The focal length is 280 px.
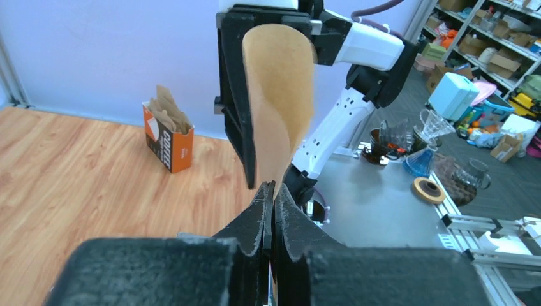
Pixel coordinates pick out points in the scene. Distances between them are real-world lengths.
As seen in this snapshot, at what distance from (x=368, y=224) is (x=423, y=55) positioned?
4679 millimetres

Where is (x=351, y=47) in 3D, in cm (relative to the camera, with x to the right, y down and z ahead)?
(10.6, -15.0, 38.1)

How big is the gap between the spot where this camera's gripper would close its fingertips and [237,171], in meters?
0.606

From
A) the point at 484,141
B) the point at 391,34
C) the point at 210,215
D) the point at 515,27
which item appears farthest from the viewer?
the point at 515,27

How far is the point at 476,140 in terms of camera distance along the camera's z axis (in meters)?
3.100

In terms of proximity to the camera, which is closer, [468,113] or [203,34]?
[203,34]

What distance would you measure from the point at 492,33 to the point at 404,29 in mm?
4422

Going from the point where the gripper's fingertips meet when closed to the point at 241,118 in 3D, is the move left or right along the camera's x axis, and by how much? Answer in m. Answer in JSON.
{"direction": "left", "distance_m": 0.023}

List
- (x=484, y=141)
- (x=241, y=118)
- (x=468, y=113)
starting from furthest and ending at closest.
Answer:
(x=468, y=113) > (x=484, y=141) > (x=241, y=118)

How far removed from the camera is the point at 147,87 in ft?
2.588

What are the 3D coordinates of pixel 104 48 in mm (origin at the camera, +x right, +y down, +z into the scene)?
(-446, -280, 714)

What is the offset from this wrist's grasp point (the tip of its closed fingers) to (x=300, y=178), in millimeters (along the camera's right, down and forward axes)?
(54, 30, 425)

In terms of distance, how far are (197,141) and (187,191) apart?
188mm

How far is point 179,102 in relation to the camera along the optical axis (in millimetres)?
826

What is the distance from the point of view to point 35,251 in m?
0.484

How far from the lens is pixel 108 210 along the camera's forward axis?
575 mm

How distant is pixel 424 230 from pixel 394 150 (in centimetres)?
25.1

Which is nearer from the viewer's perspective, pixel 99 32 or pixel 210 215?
pixel 210 215

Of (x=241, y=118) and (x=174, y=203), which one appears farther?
(x=174, y=203)

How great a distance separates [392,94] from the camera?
513mm

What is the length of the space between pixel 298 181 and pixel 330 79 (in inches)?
14.82

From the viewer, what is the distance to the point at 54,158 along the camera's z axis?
641mm

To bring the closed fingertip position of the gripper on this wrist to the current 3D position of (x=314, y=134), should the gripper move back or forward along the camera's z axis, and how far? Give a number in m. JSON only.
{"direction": "forward", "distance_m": 0.420}

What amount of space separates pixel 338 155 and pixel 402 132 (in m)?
0.204

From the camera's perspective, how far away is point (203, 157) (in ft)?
2.486

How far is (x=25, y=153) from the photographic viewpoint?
24.84 inches

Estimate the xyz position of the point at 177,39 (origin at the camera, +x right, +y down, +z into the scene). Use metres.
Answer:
(-0.253, -0.301, 0.710)
